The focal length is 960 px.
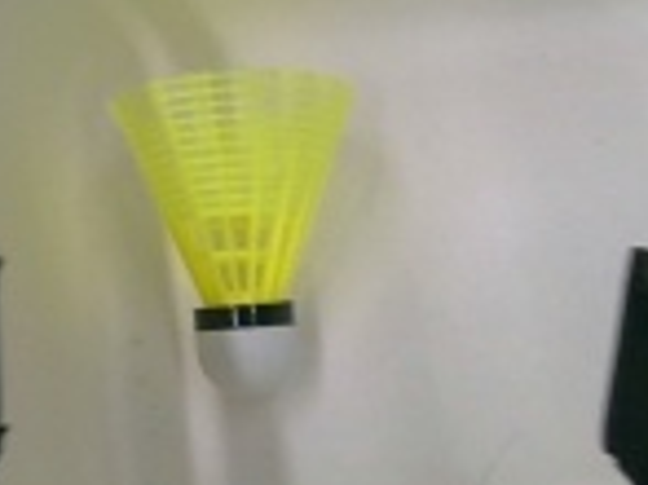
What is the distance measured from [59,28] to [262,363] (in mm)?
100

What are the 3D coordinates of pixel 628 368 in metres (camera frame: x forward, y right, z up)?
(0.103, 0.031, -0.013)

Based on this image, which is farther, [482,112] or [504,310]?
[482,112]

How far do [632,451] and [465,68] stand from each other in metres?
0.218

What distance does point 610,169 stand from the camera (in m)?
0.295

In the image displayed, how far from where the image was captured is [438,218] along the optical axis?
28.6cm

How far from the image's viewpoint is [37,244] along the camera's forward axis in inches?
8.37

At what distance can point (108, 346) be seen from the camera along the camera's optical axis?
245mm

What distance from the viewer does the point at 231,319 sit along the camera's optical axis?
0.798ft

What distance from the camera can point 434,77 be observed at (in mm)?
303

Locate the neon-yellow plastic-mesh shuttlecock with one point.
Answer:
(240, 222)

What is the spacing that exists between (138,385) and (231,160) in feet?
0.216

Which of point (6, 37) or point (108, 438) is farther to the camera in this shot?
point (108, 438)

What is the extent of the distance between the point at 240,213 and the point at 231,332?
0.099 ft

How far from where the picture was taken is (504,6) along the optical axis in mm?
305

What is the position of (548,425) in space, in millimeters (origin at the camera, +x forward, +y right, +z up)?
(266, 59, -49)

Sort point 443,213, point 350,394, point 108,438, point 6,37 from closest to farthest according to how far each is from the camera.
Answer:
point 6,37, point 108,438, point 350,394, point 443,213

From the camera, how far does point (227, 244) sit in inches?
9.58
